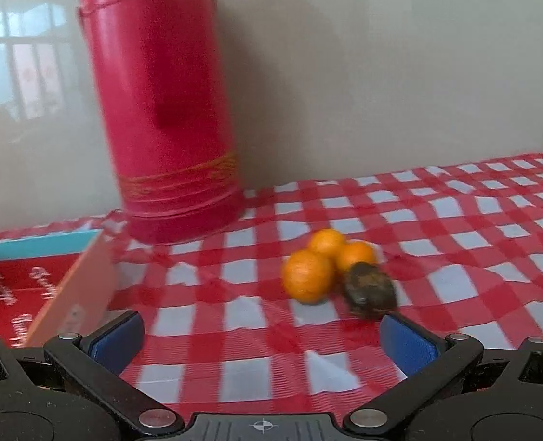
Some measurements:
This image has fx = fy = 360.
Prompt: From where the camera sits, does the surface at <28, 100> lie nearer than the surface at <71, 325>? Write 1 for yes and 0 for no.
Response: 0

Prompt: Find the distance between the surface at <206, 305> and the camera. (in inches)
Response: about 10.6 inches

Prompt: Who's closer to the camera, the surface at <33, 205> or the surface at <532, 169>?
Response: the surface at <532, 169>

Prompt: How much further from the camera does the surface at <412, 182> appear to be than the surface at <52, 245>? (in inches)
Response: about 5.8 inches

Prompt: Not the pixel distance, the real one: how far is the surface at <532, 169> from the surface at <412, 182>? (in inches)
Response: about 8.5 inches

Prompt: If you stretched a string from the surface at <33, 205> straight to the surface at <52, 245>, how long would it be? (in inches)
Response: about 11.5 inches

